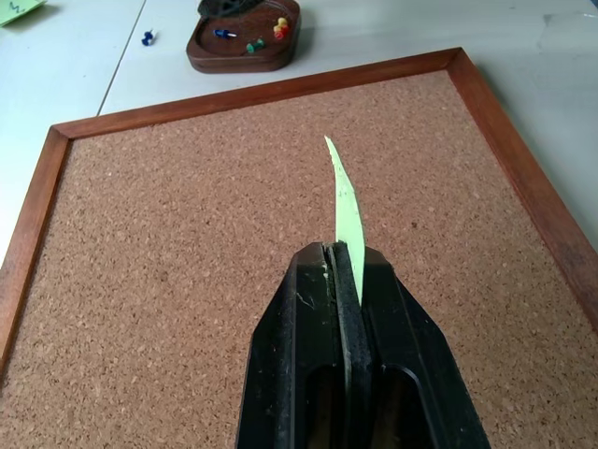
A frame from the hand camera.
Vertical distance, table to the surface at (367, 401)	95 millimetres
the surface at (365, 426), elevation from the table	91 millimetres
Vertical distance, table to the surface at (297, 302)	97 millimetres
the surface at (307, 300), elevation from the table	97 millimetres
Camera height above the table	161 millimetres
